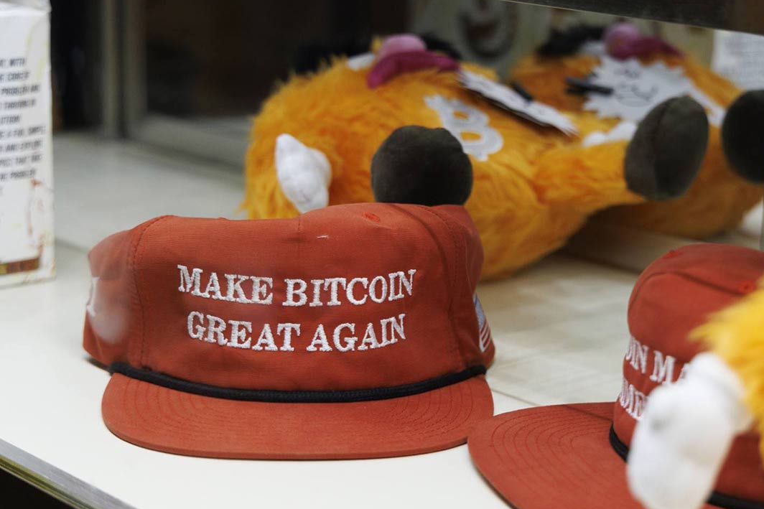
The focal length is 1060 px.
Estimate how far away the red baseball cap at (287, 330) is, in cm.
70.1
